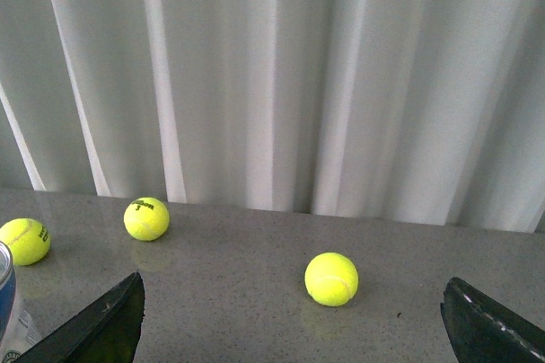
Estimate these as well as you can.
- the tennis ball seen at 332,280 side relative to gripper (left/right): Right
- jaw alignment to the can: Left 17 cm / down 9 cm
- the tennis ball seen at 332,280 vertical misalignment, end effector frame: Down 23 cm
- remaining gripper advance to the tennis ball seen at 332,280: 26 cm
